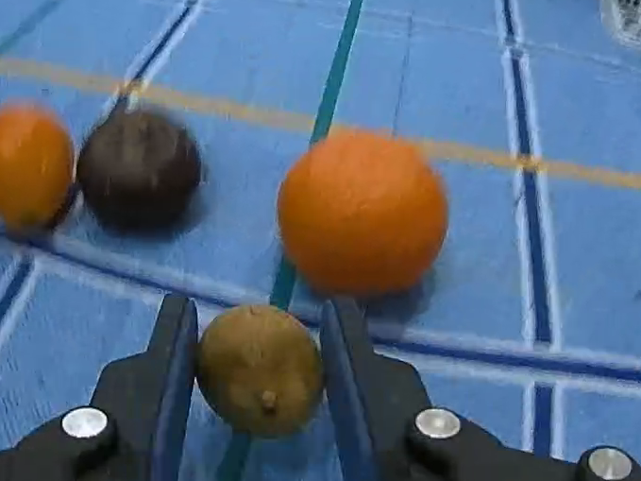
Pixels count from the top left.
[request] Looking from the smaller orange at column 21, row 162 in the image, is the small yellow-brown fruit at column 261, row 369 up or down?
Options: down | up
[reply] down
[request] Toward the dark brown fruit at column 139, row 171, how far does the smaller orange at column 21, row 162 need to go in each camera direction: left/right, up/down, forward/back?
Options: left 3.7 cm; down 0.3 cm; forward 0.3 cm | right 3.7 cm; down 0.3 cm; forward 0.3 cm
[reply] right 3.7 cm; down 0.3 cm; forward 0.3 cm
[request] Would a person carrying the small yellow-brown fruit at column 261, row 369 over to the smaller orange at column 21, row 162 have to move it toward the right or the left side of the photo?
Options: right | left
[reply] left
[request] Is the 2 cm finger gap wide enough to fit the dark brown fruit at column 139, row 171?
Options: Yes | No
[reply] No
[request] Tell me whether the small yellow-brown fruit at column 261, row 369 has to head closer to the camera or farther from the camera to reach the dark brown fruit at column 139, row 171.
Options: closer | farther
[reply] farther
